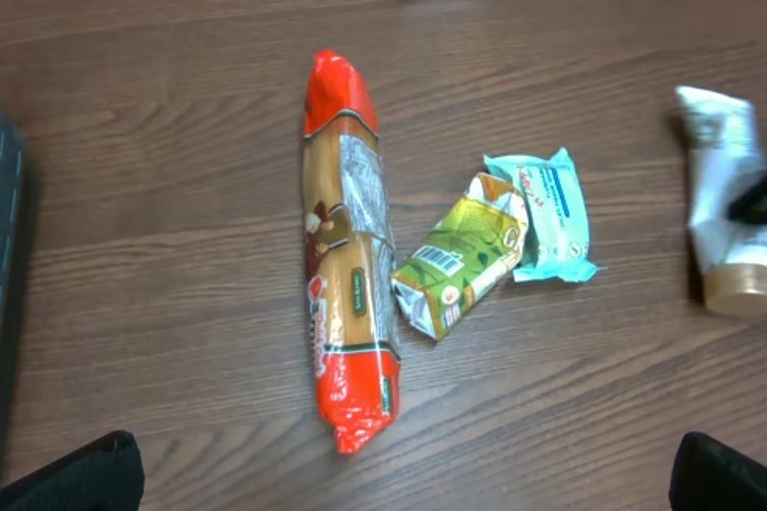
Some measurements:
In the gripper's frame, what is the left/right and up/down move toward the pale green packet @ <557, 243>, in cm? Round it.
right: 12 centimetres, down: 7 centimetres
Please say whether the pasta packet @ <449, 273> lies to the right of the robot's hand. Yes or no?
yes
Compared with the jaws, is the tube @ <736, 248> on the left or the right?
right
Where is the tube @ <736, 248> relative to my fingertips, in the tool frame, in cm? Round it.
right: 27 centimetres, down: 8 centimetres, forward: 30 centimetres
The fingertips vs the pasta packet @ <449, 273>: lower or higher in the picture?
lower
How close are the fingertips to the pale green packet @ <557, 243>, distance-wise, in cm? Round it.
33 centimetres
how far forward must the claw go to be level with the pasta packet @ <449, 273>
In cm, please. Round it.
25 centimetres
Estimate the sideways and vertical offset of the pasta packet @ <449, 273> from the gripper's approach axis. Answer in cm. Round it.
right: 4 centimetres, down: 8 centimetres
